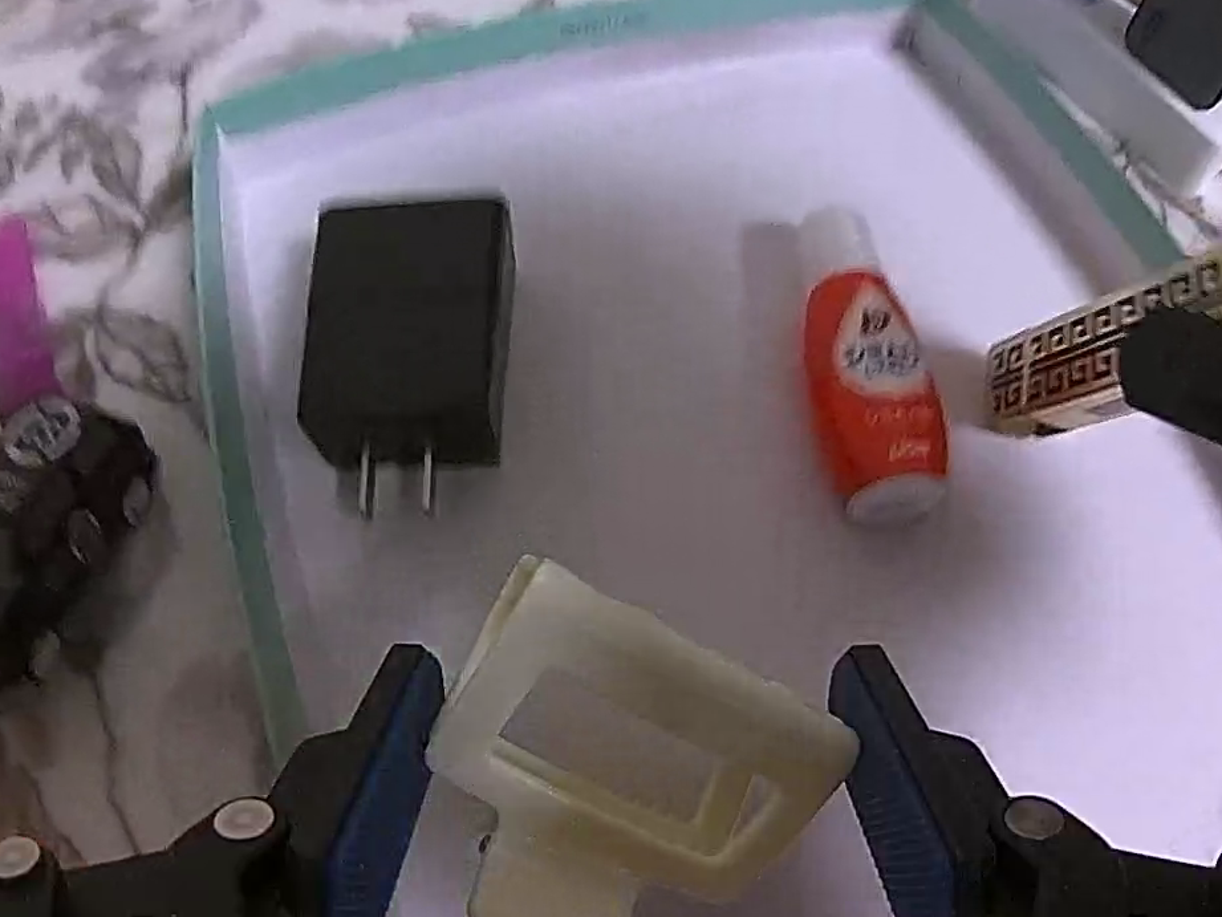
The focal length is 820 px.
Input: To keep a tool well away from the red bottle at (x=872, y=389), on which side of the black toy car should it wait, right or left in the image?
(A) left
(B) right
Output: A
Input: Suppose the black toy car stays put and the red bottle at (x=872, y=389) gets nudged away from it. Seen from the camera, does the red bottle at (x=872, y=389) slide left or right?
(A) left
(B) right
Output: B
